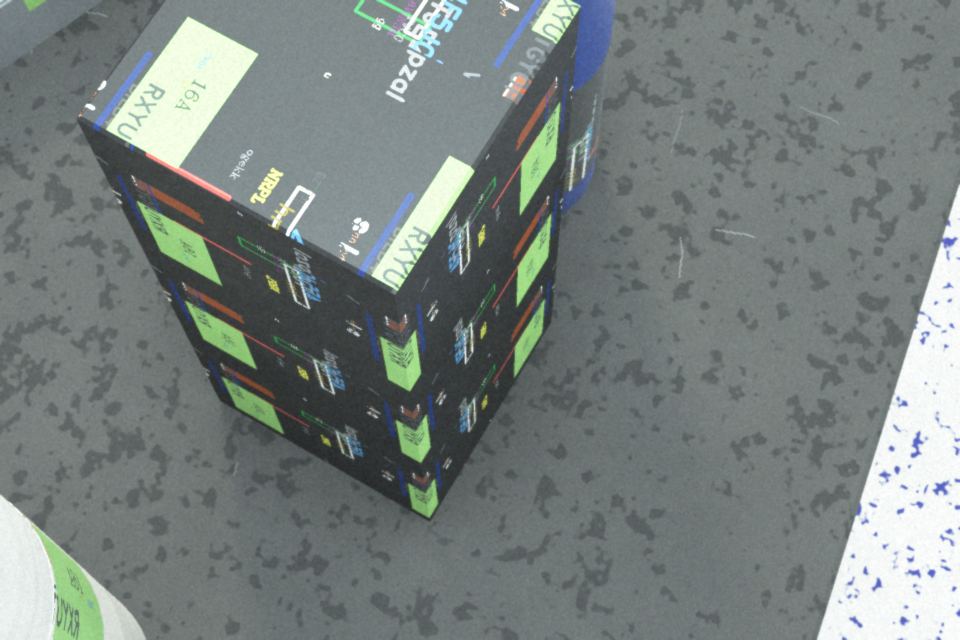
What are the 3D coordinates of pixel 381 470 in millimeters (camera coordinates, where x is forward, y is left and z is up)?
(465, 27, -41)

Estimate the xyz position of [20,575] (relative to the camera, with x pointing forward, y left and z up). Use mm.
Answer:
(346, 93, -51)

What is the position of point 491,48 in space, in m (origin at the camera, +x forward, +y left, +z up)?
(0.334, -0.002, 0.053)

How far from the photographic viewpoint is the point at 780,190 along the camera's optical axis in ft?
1.73

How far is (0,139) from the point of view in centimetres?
53.4

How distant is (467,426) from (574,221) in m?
0.09

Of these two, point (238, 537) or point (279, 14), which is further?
point (238, 537)

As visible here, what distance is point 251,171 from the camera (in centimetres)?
32.6

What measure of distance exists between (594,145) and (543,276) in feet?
0.20

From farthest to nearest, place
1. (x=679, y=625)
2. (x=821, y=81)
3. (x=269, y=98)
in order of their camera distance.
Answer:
(x=821, y=81), (x=679, y=625), (x=269, y=98)

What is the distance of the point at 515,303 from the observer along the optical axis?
44.0 centimetres

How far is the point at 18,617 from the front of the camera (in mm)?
345

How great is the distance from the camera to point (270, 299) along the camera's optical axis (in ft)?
1.22

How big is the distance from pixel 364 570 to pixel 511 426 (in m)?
0.06

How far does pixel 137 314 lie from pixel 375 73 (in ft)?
0.67

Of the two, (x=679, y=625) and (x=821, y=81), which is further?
(x=821, y=81)

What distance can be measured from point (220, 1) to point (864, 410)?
248 mm

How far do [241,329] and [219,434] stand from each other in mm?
99

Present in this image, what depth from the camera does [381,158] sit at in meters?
0.33

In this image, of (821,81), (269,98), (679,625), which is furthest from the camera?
(821,81)

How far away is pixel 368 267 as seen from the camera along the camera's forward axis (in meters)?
0.32

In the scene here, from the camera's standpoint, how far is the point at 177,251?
14.87 inches

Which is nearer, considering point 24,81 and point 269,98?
point 269,98
